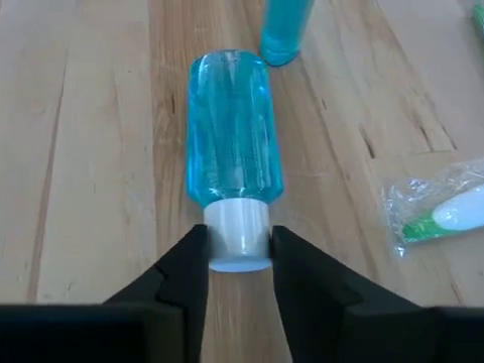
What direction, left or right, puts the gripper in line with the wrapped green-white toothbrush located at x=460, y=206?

right

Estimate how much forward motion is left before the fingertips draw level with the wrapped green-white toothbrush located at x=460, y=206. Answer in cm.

about 1.0cm

